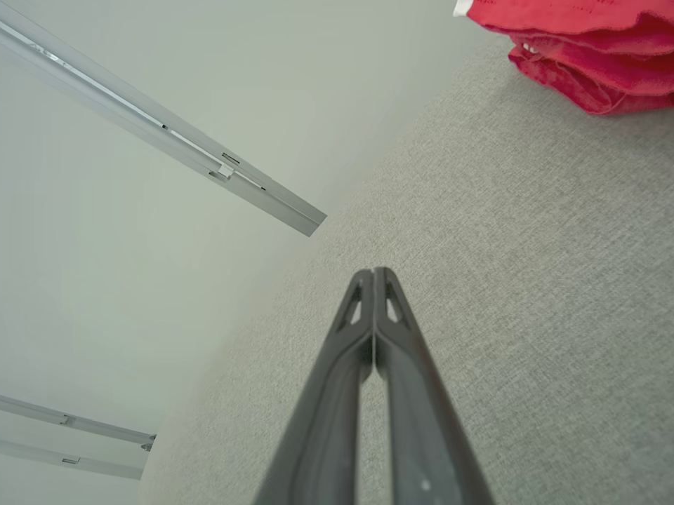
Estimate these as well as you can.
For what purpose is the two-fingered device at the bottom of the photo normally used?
Grasping objects
farther from camera: point [71, 28] than point [53, 287]?
Nope.
Tell me the distance from the viewpoint to the red garment at [628, 49]. Report lengths in cm. Round it.
Around 12 cm.
What's the camera depth reading for point [503, 423], in cm? Round it.
Around 15 cm.
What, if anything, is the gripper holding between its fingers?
The gripper is not holding anything between its fingers.
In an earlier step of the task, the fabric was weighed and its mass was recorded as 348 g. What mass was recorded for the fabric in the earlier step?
The recorded mass of the fabric was 348 g.
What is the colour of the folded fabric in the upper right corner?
Red
